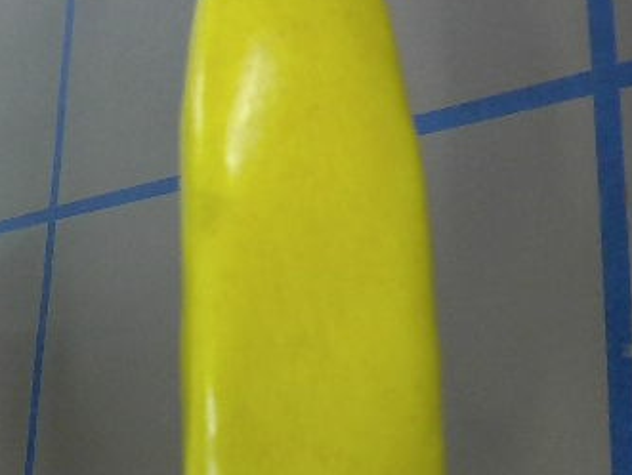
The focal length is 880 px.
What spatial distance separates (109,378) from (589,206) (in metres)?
0.313

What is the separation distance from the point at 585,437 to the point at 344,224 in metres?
0.249

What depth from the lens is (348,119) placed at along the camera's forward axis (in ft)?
0.386

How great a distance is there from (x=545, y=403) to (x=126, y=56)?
0.367 metres

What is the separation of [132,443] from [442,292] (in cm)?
22.6

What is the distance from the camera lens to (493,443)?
35.6cm

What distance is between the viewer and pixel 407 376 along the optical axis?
0.111 meters

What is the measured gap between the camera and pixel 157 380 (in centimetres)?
50.3

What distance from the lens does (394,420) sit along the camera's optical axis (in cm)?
10.9

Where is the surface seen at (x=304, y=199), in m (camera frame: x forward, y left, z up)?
(0.113, 0.002, 0.005)

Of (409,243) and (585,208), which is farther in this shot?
(585,208)

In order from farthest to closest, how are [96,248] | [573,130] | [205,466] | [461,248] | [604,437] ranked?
[96,248] → [461,248] → [573,130] → [604,437] → [205,466]

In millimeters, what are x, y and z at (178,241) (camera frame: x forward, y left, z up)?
(510, 80, -2)

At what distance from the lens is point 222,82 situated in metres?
0.118

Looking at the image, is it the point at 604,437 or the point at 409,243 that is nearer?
the point at 409,243

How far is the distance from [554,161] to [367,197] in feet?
0.847

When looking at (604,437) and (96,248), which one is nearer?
(604,437)

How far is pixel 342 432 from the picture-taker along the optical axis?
10.7 cm

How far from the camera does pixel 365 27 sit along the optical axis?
127 millimetres

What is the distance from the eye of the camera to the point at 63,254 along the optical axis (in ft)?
1.945

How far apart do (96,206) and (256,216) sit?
486mm

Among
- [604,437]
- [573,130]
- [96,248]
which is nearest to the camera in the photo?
[604,437]

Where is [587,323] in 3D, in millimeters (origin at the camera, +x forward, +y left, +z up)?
(338, -99, -32)
